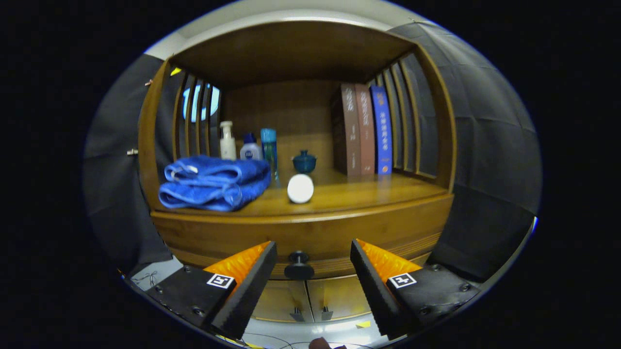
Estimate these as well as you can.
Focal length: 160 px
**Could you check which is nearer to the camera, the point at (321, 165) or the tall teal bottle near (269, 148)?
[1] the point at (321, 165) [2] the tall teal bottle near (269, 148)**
[2]

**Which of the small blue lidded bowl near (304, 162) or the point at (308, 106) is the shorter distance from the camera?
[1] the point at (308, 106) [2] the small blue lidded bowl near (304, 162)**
[2]

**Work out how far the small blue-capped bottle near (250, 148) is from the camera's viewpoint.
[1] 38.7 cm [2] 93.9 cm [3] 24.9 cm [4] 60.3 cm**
[1]

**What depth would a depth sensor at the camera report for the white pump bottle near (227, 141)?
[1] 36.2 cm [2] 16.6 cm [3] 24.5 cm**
[1]

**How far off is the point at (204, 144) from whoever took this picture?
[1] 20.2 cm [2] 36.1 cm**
[2]

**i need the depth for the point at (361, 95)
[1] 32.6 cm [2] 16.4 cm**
[1]

